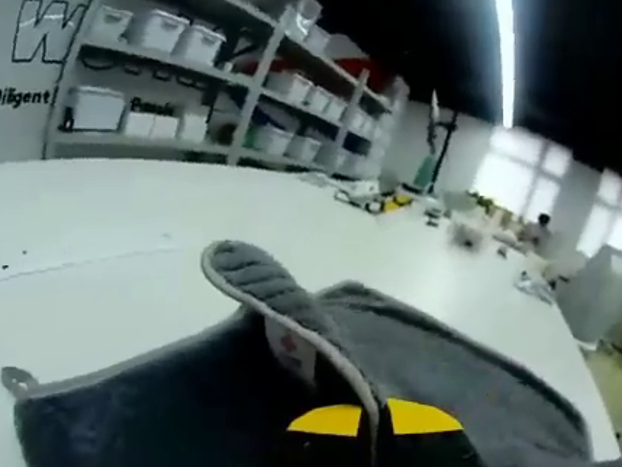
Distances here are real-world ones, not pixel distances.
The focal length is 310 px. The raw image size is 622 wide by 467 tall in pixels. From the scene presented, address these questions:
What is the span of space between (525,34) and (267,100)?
115.84 inches

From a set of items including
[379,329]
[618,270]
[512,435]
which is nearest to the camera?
[512,435]

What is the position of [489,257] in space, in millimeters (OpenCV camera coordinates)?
(605, 73, 925)

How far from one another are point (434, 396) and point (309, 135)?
13.137 feet

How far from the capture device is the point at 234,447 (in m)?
0.14

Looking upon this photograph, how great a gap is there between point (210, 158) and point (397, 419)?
309.2 centimetres

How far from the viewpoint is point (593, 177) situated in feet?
12.39

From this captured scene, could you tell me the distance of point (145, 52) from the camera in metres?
1.43

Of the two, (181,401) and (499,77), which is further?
(499,77)

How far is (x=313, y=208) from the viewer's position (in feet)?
2.70

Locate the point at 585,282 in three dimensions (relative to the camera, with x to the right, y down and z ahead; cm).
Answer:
(103.5, 16.2, 82.2)

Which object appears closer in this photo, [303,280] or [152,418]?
[152,418]

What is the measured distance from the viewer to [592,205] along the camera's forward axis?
3.83 metres

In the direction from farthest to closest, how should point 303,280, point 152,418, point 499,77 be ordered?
point 499,77 → point 303,280 → point 152,418

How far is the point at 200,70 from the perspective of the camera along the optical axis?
181.3 cm

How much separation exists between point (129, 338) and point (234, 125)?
308.8cm

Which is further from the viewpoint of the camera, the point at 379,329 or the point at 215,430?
the point at 379,329

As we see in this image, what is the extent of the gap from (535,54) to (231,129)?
3.54 meters

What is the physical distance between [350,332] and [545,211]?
586.7cm

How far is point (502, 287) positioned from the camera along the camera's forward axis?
0.60 m

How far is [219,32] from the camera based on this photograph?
2.29 m

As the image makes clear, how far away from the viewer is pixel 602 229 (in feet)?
12.16

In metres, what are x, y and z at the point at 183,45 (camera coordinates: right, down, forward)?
(-0.902, -1.243, 1.649)
